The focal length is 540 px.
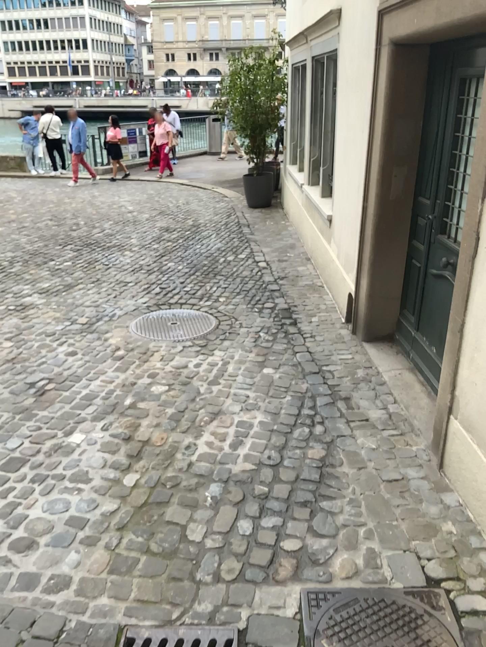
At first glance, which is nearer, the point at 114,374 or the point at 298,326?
the point at 114,374

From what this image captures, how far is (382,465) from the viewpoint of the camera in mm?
2662

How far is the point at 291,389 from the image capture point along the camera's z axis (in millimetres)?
3383

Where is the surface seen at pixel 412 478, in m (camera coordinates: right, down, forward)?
(0.80, 0.76, 2.56)

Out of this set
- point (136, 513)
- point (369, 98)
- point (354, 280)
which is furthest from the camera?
point (354, 280)

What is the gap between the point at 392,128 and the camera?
347cm

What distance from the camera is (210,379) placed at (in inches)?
137

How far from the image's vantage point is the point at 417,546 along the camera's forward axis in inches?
84.4

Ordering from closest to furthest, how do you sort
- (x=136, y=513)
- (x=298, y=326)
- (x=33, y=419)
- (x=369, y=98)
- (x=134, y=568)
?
(x=134, y=568) < (x=136, y=513) < (x=33, y=419) < (x=369, y=98) < (x=298, y=326)

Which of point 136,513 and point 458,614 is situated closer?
point 458,614

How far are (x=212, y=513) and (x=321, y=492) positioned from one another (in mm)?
503

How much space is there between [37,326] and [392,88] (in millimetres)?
3090

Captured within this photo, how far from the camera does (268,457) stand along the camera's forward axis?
2.72 metres

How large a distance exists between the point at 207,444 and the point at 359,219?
1.92 meters

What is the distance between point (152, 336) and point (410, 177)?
85.1 inches

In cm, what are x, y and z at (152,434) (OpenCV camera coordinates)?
(-48, 63, 288)

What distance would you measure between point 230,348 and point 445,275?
1.54m

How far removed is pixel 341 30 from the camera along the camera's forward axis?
4.38m

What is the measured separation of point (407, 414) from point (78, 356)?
2196 millimetres

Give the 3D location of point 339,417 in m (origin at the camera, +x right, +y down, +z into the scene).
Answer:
(0.55, 0.57, 3.09)

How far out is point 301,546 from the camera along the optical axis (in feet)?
7.07

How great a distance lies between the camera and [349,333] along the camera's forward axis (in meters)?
4.11

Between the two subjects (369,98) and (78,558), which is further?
(369,98)
